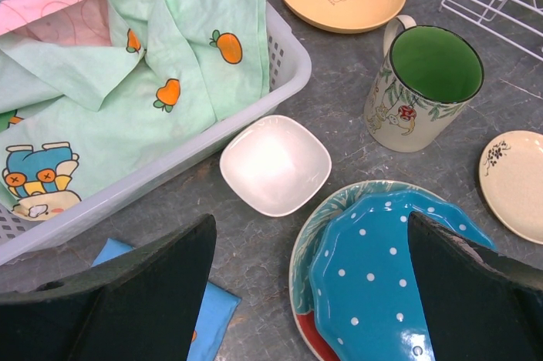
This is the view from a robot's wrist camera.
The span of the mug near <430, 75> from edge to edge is 9.8 centimetres.
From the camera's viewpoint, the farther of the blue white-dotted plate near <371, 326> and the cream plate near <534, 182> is the cream plate.
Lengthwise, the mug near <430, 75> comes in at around 14.1 centimetres.
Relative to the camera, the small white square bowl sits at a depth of 37.7 centimetres.
